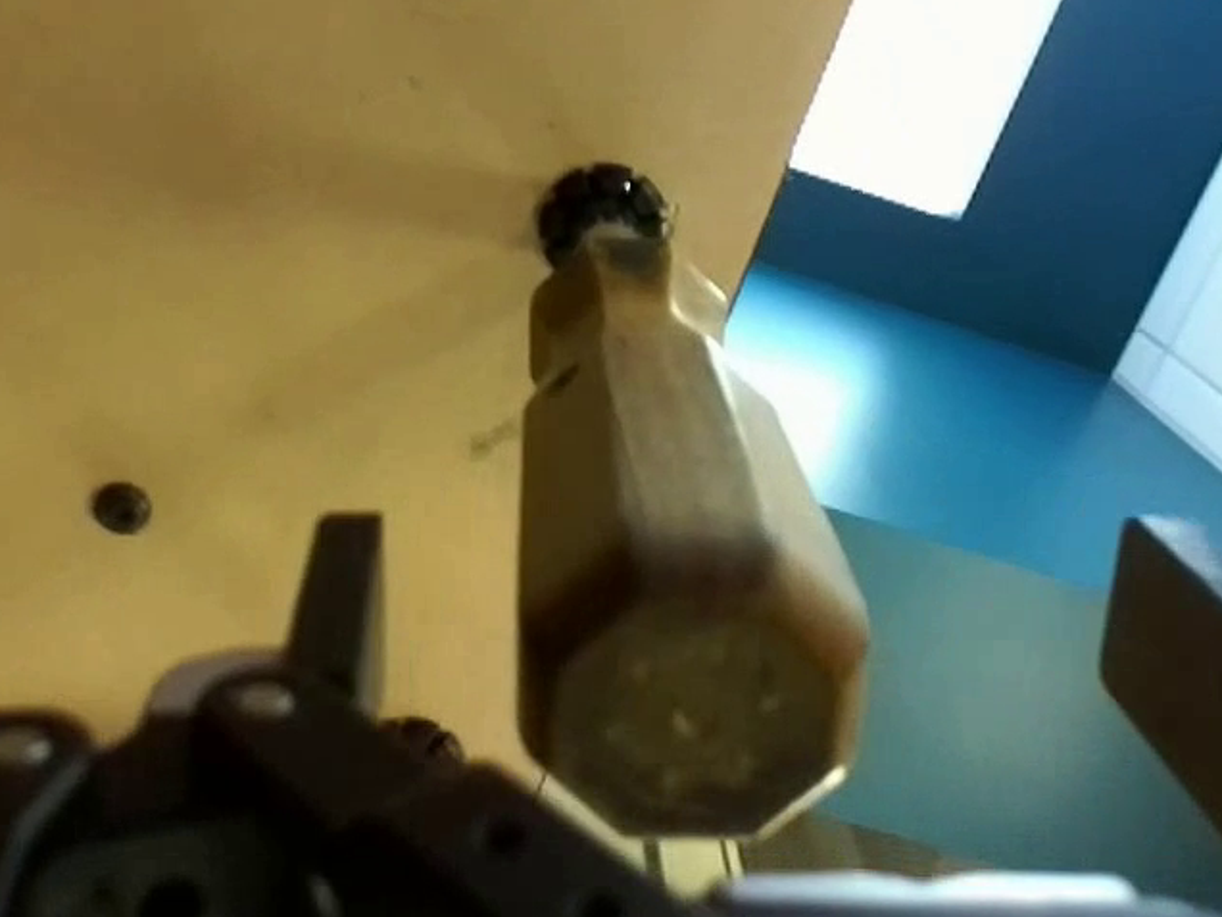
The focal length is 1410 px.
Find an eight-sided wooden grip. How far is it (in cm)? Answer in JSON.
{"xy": [696, 633], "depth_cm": 12.9}
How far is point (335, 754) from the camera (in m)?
0.109
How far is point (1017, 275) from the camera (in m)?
3.255
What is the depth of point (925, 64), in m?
3.092
